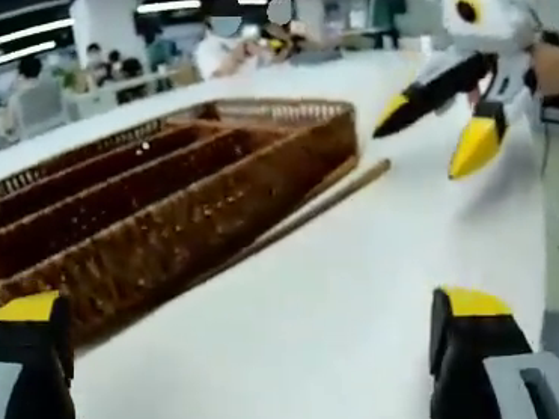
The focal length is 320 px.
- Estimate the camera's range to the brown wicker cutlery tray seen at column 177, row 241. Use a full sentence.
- Along the camera's viewing axis, the brown wicker cutlery tray seen at column 177, row 241 is 179mm out.
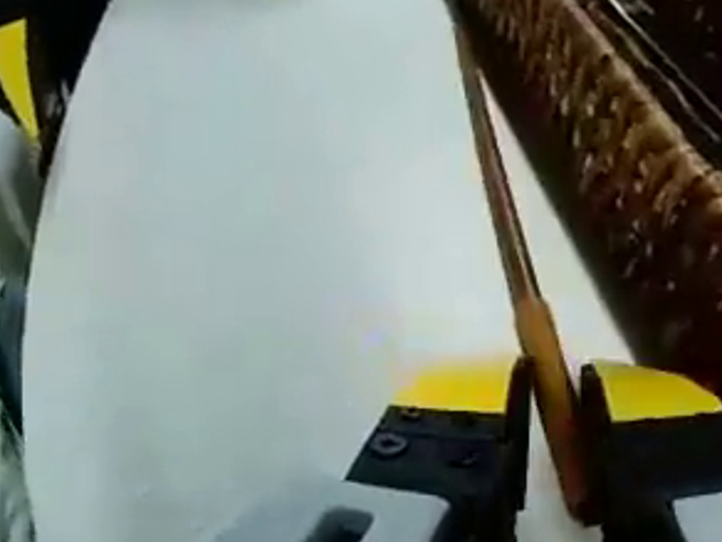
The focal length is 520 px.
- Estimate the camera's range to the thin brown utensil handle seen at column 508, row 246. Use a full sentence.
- Along the camera's viewing axis, the thin brown utensil handle seen at column 508, row 246 is 150mm out.
